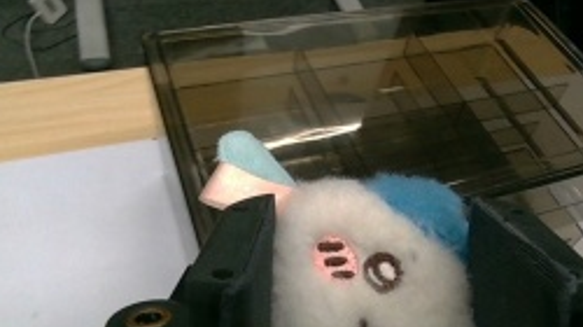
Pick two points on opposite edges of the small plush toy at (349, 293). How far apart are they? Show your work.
True span ≈ 3.6 cm
Opposite edges: (274, 322), (464, 251)
Span in the image = √((464 − 274)² + (322 − 251)²) = 203 px
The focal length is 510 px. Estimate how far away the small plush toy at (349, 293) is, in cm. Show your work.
Depth = focal length × true span / span in the image = 510 × 3.6 / 203 = 9.0 cm
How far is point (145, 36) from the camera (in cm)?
23.9
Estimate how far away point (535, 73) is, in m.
0.31
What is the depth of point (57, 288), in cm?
26.9
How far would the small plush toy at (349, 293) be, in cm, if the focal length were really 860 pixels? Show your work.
Depth = focal length × true span / span in the image = 860 × 3.6 / 203 = 15.3 cm
